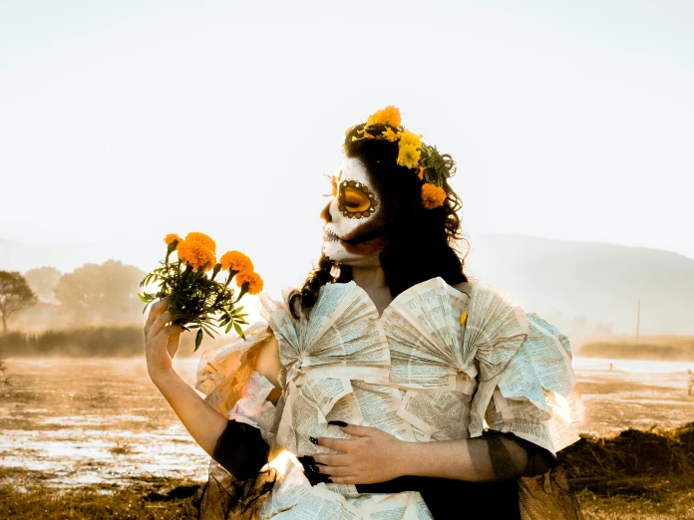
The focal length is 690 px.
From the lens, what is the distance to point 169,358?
7.22 feet

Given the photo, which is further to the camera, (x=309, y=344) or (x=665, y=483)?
(x=665, y=483)

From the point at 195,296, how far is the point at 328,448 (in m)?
0.65

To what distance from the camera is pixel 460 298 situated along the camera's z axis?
2318mm

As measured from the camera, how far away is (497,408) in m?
2.20

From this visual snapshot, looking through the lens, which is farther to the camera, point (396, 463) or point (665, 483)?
point (665, 483)

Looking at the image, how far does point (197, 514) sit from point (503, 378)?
1256 millimetres

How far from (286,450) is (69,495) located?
432 cm

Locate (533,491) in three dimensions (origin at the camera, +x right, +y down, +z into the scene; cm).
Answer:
(66, 82, 243)

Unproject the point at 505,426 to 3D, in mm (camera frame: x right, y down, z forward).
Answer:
(501, 530, 2186)

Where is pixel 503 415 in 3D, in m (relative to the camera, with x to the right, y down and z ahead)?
(0.49, 0.49, 2.18)

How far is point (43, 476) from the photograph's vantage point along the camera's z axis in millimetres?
6726

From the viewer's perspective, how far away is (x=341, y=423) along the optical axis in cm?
218

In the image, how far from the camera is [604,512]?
5.97 m

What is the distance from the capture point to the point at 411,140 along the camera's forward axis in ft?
8.11

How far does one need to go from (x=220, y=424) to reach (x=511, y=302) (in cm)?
104

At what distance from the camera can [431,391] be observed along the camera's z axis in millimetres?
2231

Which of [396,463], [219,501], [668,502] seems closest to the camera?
[396,463]

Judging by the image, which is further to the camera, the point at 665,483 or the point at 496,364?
the point at 665,483

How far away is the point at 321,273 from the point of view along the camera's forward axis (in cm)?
263

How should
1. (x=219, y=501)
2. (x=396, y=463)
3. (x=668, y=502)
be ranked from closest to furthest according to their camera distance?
(x=396, y=463) < (x=219, y=501) < (x=668, y=502)

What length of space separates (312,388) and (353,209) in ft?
2.11

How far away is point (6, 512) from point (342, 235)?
4.55m
